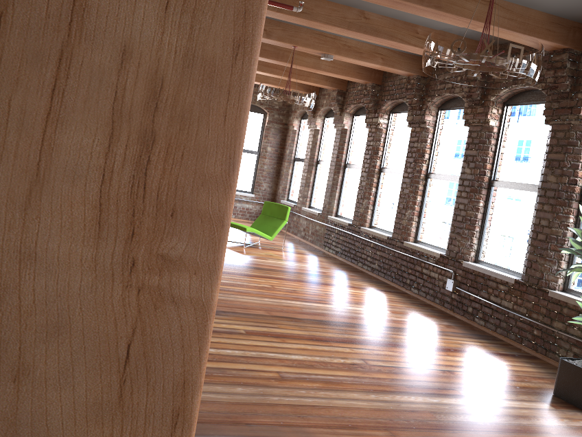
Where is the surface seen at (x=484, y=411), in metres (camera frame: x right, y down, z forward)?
(1.36, 1.35, 4.40)

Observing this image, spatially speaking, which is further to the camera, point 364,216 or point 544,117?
point 364,216

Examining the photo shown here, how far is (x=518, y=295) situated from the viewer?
6681mm

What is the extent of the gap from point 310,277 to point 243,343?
3743mm

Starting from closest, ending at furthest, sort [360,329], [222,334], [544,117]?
[222,334] → [360,329] → [544,117]

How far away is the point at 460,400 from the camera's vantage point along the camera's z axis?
4526 millimetres

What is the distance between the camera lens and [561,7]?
18.8 ft

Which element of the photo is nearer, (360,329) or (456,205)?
(360,329)

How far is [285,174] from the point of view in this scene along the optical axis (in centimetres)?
1459

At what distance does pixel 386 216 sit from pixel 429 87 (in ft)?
7.40

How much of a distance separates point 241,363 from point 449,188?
16.2 ft

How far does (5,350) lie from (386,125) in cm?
1001

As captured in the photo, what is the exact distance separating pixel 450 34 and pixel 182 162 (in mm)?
3746

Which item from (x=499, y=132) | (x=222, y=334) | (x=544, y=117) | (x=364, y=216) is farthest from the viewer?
(x=364, y=216)

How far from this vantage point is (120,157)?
2.05 ft

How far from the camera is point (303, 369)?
4584mm

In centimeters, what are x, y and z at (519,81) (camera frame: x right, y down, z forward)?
(168, -101, 447)

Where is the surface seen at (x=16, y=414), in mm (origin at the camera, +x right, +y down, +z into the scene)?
(-283, 201, 628)

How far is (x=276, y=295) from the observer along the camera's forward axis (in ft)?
23.1

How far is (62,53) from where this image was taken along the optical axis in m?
0.59

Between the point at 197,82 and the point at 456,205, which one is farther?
the point at 456,205

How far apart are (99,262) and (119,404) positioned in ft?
0.51

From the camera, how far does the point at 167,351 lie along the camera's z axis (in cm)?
67
